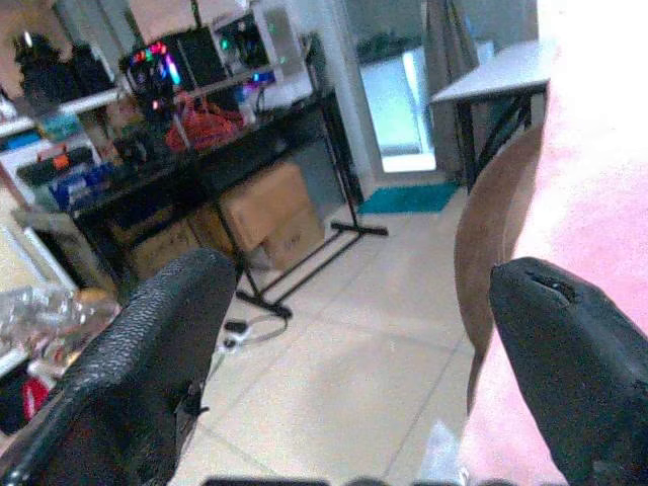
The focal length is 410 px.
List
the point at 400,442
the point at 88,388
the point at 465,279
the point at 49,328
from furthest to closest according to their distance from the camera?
the point at 49,328 → the point at 400,442 → the point at 465,279 → the point at 88,388

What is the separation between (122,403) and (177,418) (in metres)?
0.014

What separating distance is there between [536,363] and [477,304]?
608 millimetres

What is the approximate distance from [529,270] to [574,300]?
16mm

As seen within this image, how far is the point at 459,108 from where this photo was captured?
1.055 metres

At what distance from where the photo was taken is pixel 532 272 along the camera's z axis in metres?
0.089

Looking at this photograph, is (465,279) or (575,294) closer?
(575,294)

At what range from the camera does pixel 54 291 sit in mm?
1504

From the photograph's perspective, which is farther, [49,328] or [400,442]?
[49,328]

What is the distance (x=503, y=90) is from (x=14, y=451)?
1.067 m

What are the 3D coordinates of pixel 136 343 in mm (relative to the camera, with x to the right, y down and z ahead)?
(-30, 16, 63)

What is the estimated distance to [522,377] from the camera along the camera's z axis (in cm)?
9.0

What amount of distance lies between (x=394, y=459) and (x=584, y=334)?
107.7cm

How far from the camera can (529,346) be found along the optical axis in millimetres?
86

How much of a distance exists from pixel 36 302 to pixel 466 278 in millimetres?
1380

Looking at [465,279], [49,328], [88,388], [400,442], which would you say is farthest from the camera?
[49,328]

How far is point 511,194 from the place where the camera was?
66.9 cm

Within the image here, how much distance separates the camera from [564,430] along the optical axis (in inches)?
2.94

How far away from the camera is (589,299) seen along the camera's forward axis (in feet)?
0.242

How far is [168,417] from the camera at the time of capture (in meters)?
0.069

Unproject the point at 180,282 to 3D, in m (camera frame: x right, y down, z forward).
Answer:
(-0.028, 0.008, 0.078)

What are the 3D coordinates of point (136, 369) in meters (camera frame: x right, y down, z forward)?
(-0.029, 0.019, 0.062)
